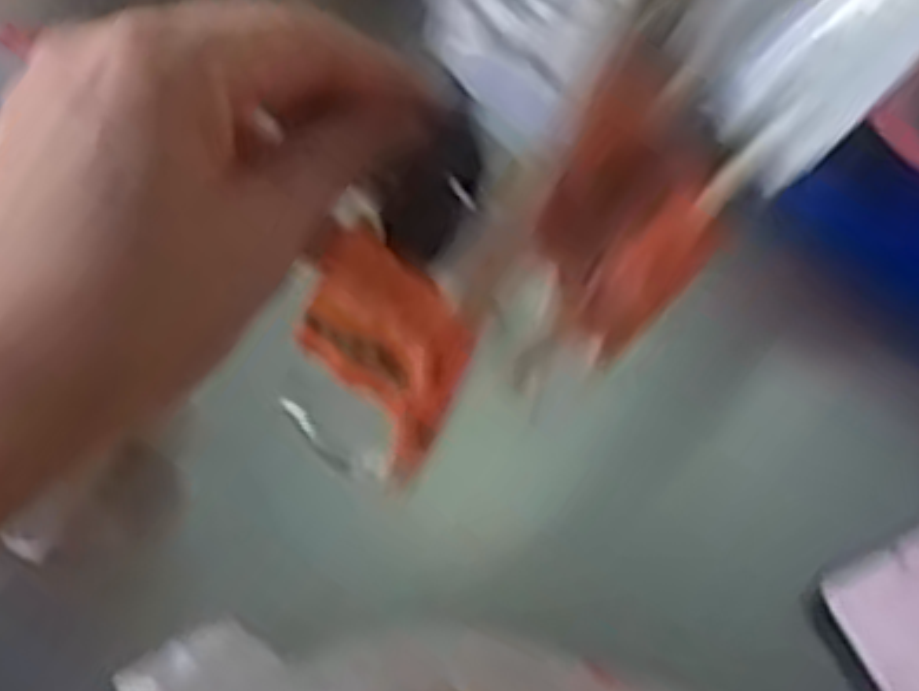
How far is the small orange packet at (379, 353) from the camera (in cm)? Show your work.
Opposite edges: (411, 263), (334, 468)
Physical size ≈ 5.5 cm
Size in pixels = √((411 - 334)² + (468 - 263)²) = 219 px
Focal length ≈ 1540 px
Distance = focal length × physical size / size in pixels = 1540 × 5.5 / 219 = 38.7 cm
